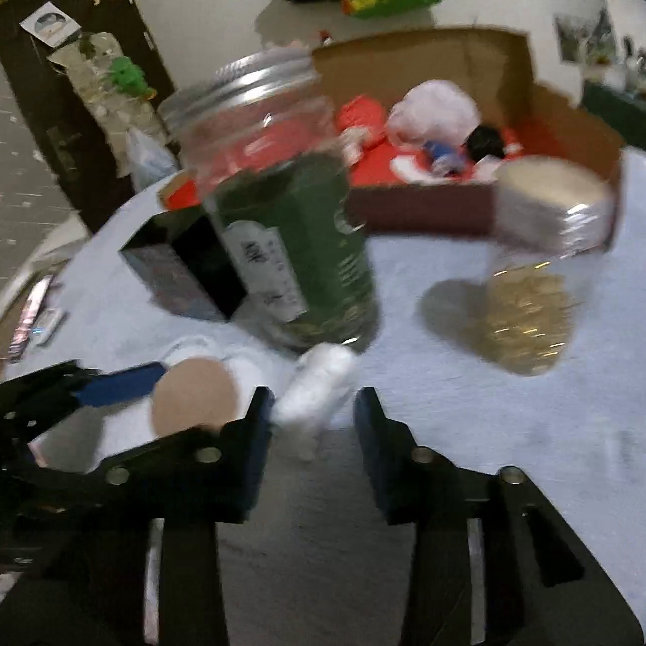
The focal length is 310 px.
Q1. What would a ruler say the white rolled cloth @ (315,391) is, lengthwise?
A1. 0.040 m.

